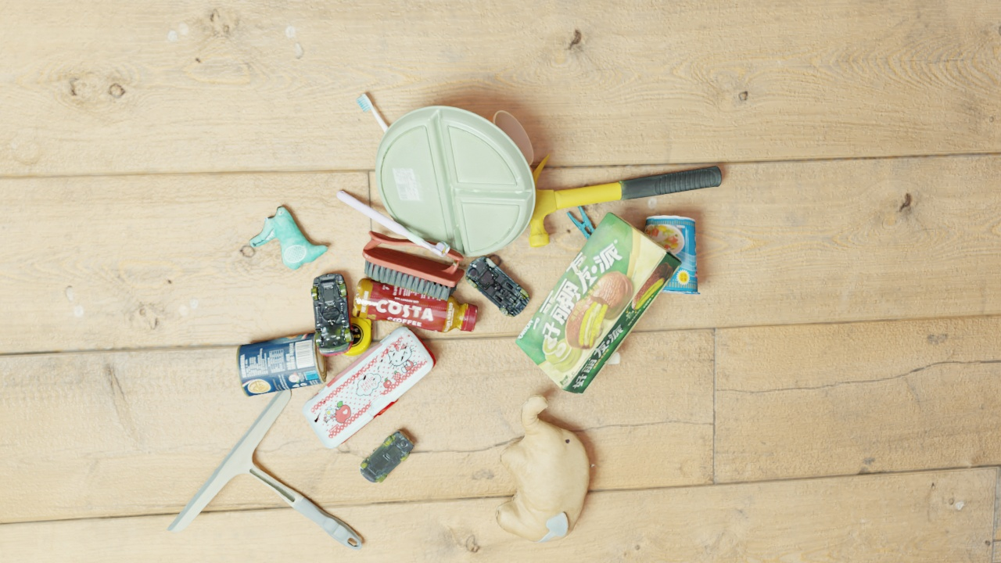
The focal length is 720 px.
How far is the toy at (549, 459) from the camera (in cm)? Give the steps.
Edges: (541, 394), (530, 540)
Physical size parallel to the image plane ≈ 21.8 cm
Apparent size = sqrt((541 - 530)^2 + (540 - 394)^2) = 146 px
Depth = focal length * physical size / apparent size = 720 * 21.8 / 146 = 107.5 cm
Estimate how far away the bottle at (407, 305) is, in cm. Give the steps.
Edges: (355, 295), (476, 323)
Physical size parallel to the image plane ≈ 17.8 cm
Apparent size = sqrt((476 - 355)^2 + (323 - 295)^2) = 124 px
Depth = focal length * physical size / apparent size = 720 * 17.8 / 124 = 103.4 cm
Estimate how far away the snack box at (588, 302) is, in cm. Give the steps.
Edges: (645, 233), (544, 373)
Physical size parallel to the image plane ≈ 24.3 cm
Apparent size = sqrt((645 - 544)^2 + (373 - 233)^2) = 173 px
Depth = focal length * physical size / apparent size = 720 * 24.3 / 173 = 101.1 cm
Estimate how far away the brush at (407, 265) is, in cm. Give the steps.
Edges: (363, 253), (462, 277)
Physical size parallel to the image plane ≈ 14.5 cm
Apparent size = sqrt((462 - 363)^2 + (277 - 253)^2) = 102 px
Depth = focal length * physical size / apparent size = 720 * 14.5 / 102 = 102.4 cm
